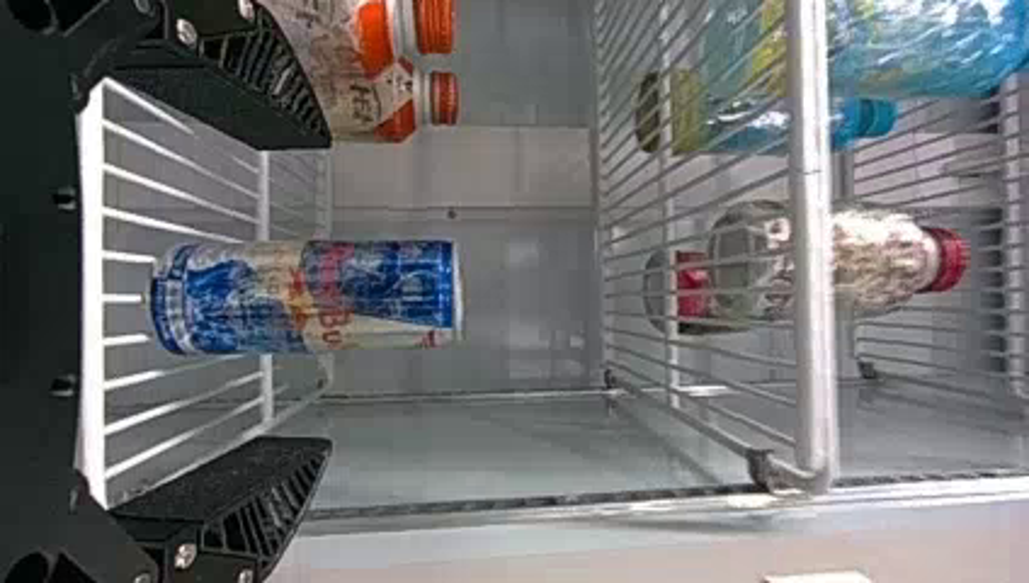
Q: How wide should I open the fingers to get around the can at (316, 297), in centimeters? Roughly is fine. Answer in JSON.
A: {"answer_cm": 5}
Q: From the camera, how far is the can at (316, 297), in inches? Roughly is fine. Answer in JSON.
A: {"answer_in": 9}
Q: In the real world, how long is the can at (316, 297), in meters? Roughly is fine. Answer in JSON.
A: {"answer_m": 0.13}
